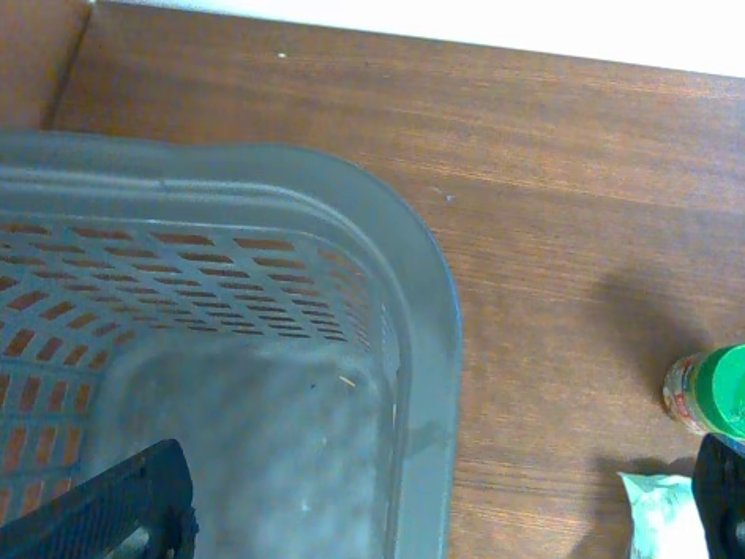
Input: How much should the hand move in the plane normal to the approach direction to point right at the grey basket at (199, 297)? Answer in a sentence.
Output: The gripper should go 152 mm to the left and 74 mm down.
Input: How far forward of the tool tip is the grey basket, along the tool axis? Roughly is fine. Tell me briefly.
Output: Around 210 mm forward.
